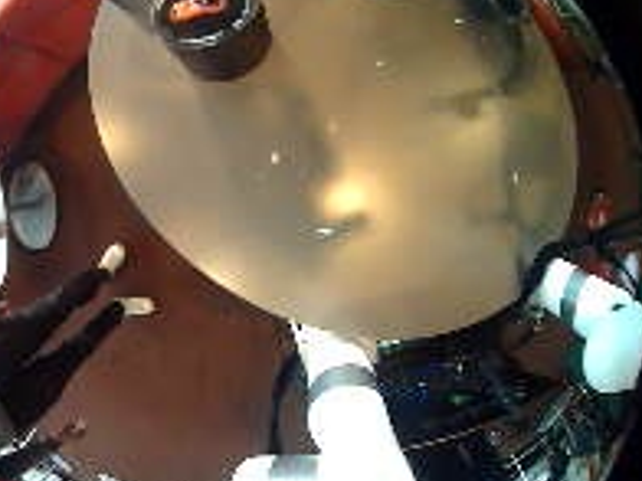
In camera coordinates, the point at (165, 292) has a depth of 107 centimetres.
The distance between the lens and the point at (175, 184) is 28 centimetres.
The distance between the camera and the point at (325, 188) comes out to 30 centimetres.
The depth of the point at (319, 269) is 32 centimetres.
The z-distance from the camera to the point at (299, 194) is 30 centimetres.
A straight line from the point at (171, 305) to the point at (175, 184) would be 108 centimetres long.
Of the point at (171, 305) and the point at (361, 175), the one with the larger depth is the point at (171, 305).
